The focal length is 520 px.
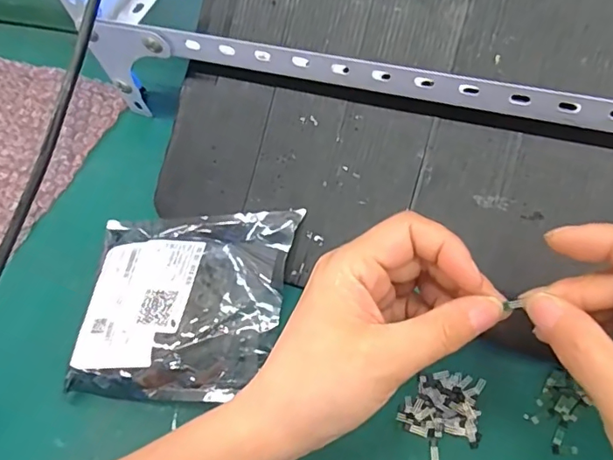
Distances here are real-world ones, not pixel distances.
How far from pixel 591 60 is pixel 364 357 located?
0.706 ft

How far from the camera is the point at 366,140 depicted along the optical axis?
0.324 meters

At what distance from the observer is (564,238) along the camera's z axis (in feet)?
0.640

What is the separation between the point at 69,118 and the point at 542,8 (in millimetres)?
357

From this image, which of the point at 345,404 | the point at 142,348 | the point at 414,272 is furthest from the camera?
the point at 142,348

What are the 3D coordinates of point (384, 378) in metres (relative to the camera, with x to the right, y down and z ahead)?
(0.031, 0.058, 0.203)

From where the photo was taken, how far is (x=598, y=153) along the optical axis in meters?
0.281

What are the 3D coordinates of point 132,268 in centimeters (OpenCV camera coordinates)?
(-10.5, 2.4, 32.2)

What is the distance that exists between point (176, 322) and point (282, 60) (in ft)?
0.547

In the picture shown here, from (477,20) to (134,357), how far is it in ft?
0.904

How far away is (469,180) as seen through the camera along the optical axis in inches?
11.86

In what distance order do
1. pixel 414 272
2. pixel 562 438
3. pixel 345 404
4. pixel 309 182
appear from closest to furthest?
1. pixel 345 404
2. pixel 414 272
3. pixel 562 438
4. pixel 309 182

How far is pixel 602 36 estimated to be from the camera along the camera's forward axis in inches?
11.05

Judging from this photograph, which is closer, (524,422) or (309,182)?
(524,422)

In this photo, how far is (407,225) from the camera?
0.219m

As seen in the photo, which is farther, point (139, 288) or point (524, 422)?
point (139, 288)

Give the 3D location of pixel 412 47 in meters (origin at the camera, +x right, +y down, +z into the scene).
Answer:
(0.065, -0.112, 0.316)

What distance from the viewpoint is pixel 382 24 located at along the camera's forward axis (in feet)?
1.057

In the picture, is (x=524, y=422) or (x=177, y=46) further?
(x=177, y=46)

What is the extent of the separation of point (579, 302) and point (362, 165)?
0.519 ft

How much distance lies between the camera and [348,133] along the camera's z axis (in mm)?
328

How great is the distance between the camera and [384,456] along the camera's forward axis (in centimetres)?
26.9

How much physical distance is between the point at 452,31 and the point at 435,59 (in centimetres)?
1.9
